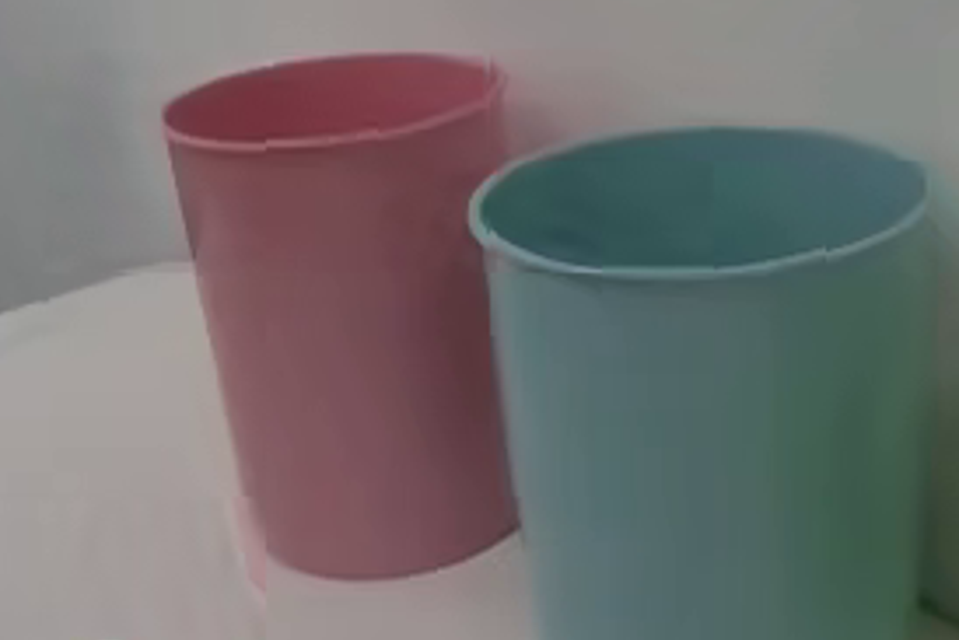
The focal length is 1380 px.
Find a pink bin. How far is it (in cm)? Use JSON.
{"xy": [341, 278], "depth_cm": 60.4}
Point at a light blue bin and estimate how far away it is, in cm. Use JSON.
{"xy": [712, 400], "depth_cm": 43.6}
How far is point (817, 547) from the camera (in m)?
0.468
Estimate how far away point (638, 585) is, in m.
0.474
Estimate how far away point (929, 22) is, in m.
0.521
